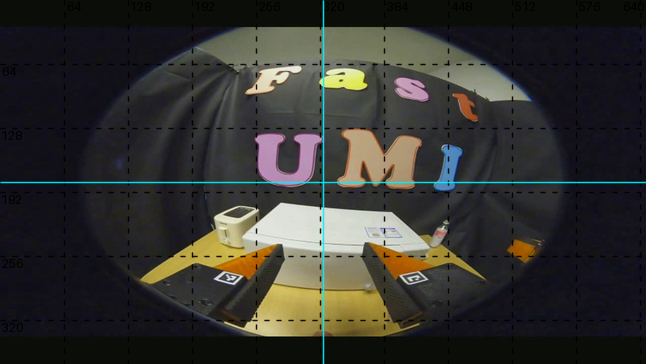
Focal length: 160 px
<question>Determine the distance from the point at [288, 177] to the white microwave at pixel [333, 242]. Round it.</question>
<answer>Estimated: 44 cm.</answer>
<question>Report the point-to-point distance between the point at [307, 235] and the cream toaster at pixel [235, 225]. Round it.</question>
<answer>Roughly 33 cm in a straight line.</answer>
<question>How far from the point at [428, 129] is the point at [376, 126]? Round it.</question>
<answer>I'd say 26 cm.</answer>
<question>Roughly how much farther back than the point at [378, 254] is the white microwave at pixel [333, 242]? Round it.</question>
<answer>It's 19 cm deeper.</answer>
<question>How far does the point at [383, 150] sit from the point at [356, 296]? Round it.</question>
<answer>Straight line: 60 cm.</answer>
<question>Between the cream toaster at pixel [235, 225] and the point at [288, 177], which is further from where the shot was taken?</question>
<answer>The more distant is the point at [288, 177].</answer>
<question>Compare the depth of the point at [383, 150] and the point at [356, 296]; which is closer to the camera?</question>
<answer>The point at [356, 296] is closer.</answer>
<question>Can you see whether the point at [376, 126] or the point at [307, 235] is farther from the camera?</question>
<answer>Looks like the point at [376, 126].</answer>
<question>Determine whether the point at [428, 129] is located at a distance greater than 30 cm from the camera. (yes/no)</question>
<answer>Yes.</answer>
